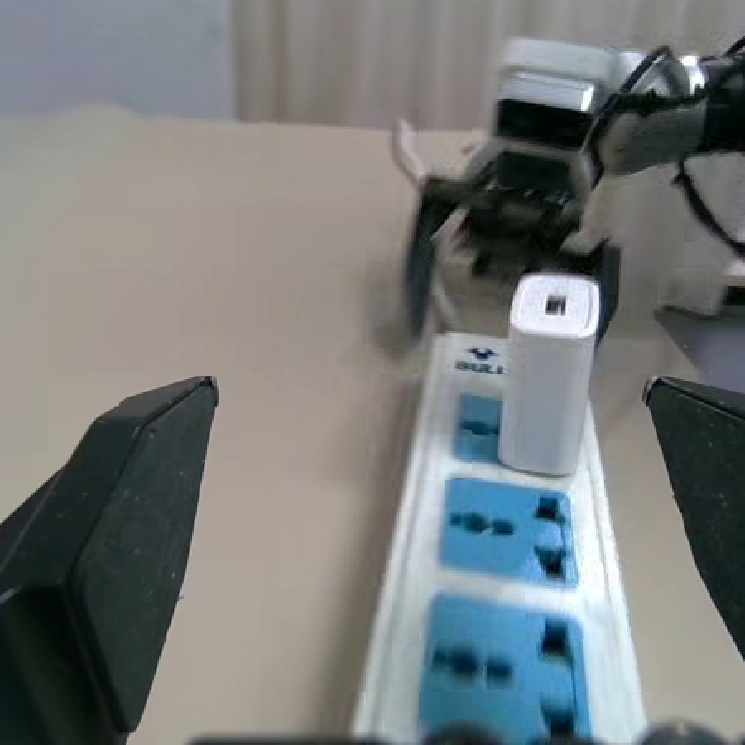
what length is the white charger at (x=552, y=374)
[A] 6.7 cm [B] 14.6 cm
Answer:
A
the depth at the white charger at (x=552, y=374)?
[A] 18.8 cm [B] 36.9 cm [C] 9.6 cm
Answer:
A
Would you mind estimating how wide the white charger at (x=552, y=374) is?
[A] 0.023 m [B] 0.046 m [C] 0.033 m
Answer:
A
